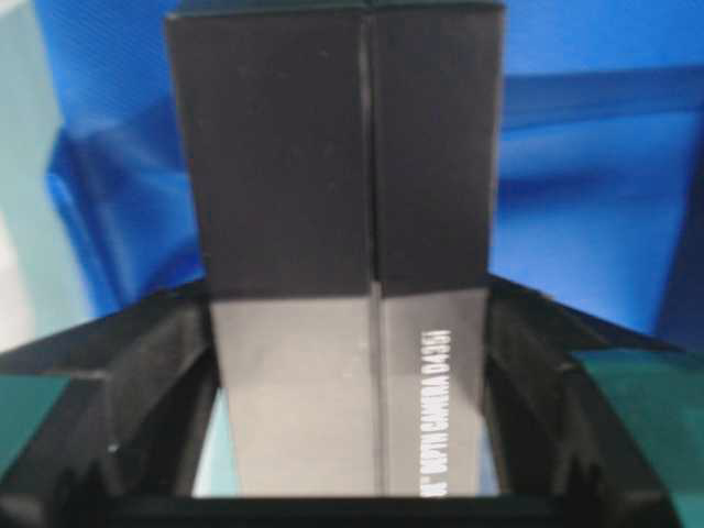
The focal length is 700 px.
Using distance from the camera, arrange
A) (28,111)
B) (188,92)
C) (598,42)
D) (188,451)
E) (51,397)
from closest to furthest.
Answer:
(51,397), (188,92), (188,451), (28,111), (598,42)

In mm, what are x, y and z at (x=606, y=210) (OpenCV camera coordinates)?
(87, -16, 228)

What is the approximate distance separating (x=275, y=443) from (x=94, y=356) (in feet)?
0.176

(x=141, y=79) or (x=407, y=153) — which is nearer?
(x=407, y=153)

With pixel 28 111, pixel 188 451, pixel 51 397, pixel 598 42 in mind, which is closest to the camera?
pixel 51 397

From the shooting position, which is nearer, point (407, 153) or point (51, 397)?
point (51, 397)

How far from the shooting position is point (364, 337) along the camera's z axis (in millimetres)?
139

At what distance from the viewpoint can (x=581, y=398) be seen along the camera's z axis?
104 mm

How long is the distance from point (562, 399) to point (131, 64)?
0.139 m

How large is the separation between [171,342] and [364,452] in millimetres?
51

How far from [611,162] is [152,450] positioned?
0.537 feet

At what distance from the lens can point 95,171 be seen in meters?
0.199

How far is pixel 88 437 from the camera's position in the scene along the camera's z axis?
0.095 meters

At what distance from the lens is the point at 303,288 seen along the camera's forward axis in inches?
5.23

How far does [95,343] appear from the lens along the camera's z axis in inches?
4.41

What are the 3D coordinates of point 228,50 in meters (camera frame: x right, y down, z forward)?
(-0.018, -0.033, 0.111)

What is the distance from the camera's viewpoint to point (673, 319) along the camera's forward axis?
0.774 ft

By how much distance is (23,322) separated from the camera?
0.167 meters

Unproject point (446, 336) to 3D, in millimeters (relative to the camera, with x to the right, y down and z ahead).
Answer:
(21, 15, 140)

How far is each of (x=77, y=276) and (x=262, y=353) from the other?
87 millimetres

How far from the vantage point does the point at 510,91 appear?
0.206m

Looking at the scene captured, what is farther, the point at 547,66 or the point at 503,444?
the point at 547,66

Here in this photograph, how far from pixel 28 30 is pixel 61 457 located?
0.428ft
